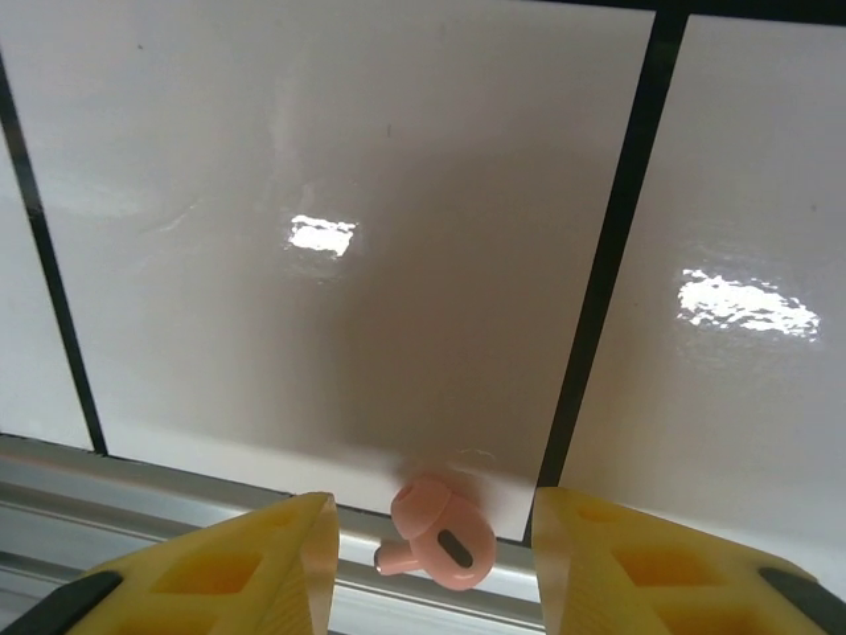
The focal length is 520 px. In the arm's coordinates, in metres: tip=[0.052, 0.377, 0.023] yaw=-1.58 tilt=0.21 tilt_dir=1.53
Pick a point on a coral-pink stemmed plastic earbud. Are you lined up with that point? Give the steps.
Coral-pink stemmed plastic earbud: pixel (451, 541)
Going straight down, the gripper lands at: (443, 481)
Offset right in the picture ≈ 0.002 m
Offset up in the picture ≈ -0.007 m
Picture right, in the arm's axes = (cos(yaw), sin(yaw)) = (cos(-1.58), sin(-1.58)) = (-0.009, -1.000)
Picture up, in the arm's axes = (-sin(yaw), cos(yaw)) = (1.000, -0.009)
Move = offset right · picture right + offset up · picture up = 0.002 · (-0.009, -1.000) + (-0.007) · (1.000, -0.009) = (-0.007, -0.002) m
Goal = tip + move = (0.052, 0.377) + (-0.007, -0.002) = (0.045, 0.375) m
Length of the move = √((-0.007)² + (-0.002)²) = 0.007 m
Lined up (within 0.02 m)? 0.007 < 0.02, so yes
